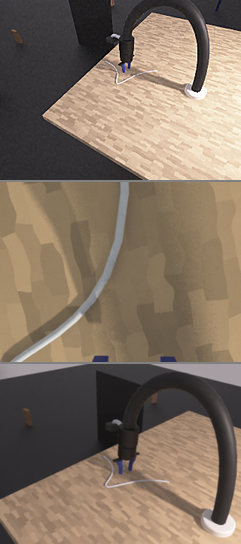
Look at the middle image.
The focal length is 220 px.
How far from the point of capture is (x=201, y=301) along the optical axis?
5.64 inches

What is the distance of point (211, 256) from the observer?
13.7 cm

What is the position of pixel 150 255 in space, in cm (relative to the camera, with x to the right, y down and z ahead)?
(1.9, -1.1, 14.1)

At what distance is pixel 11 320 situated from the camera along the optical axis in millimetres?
159

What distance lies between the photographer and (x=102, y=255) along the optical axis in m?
0.144

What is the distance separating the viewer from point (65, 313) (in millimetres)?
154

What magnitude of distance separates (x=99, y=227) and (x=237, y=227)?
8.5cm

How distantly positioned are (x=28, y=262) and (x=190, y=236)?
0.106 meters

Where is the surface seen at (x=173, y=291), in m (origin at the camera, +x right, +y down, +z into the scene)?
(0.035, 0.013, 0.144)

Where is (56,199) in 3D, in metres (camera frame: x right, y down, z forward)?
(-0.040, -0.045, 0.140)

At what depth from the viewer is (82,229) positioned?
0.142 metres

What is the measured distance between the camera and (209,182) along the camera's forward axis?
0.129m

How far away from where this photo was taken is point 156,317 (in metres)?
0.149

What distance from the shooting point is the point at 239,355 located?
148mm
